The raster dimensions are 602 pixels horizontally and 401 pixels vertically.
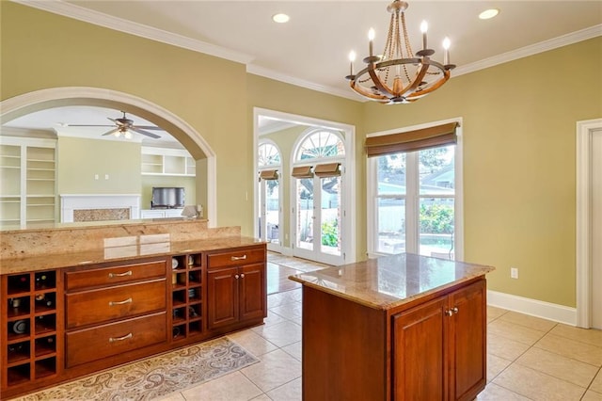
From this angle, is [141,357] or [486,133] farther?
[486,133]

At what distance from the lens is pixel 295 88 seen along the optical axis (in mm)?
4750

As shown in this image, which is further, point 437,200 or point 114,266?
point 437,200

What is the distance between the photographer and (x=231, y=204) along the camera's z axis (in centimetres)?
387

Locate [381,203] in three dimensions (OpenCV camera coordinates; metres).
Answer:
(1.40, 0.06, 5.51)

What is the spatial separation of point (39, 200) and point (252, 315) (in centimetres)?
717

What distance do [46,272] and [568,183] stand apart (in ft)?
16.4

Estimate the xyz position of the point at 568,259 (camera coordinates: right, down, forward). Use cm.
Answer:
(294, 65, 348)

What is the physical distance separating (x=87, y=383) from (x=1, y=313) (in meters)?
0.79

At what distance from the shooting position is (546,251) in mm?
3643

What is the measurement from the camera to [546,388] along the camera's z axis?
2363mm

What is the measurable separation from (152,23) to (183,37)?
1.14 feet

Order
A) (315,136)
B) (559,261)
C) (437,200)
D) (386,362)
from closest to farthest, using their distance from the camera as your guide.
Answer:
(386,362) → (559,261) → (437,200) → (315,136)

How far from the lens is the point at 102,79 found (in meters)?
3.03

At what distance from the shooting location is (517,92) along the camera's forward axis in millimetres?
3834

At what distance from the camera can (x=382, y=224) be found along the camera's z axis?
551cm

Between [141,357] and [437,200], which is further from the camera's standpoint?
[437,200]

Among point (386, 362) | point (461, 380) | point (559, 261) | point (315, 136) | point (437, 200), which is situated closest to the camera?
point (386, 362)

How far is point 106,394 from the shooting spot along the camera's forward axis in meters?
2.28

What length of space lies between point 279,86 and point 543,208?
12.0 ft

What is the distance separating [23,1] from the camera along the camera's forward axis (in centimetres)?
265

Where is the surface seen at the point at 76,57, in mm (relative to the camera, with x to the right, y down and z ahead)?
(-2053, -1304, 2900)

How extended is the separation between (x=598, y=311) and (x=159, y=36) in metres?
5.46
